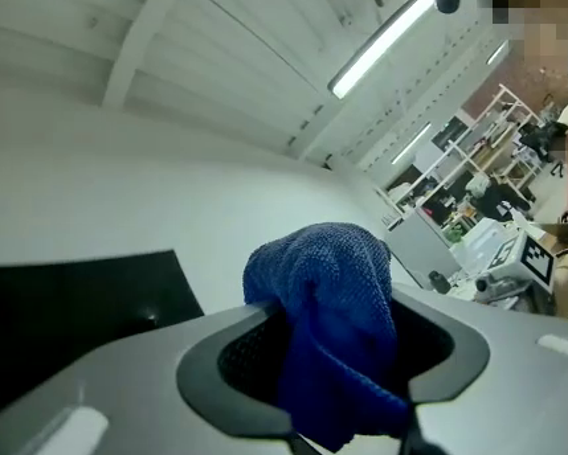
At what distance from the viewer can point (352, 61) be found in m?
0.956

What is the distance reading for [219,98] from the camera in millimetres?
1200

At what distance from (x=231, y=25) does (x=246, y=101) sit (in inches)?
22.17

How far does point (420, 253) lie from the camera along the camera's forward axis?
168.5 centimetres

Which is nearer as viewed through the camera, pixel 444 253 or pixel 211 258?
pixel 211 258

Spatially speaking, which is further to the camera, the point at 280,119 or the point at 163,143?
the point at 280,119

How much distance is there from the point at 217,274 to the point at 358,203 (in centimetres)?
210.1

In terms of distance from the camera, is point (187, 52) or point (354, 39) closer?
point (187, 52)

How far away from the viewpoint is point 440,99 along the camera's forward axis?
2.999 m

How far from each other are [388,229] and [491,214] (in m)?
1.541

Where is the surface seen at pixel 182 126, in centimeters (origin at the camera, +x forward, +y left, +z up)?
(111.4, 65.6, 59.1)

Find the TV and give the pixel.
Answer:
[39,307]

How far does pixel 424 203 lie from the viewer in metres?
3.550

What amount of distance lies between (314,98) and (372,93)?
3.065ft

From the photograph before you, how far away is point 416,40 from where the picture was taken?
4.306 feet

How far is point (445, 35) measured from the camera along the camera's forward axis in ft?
4.298

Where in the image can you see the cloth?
[330,312]

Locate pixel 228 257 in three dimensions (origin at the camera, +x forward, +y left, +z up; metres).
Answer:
(0.804, 0.218, -0.118)

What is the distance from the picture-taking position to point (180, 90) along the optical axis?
40.09 inches
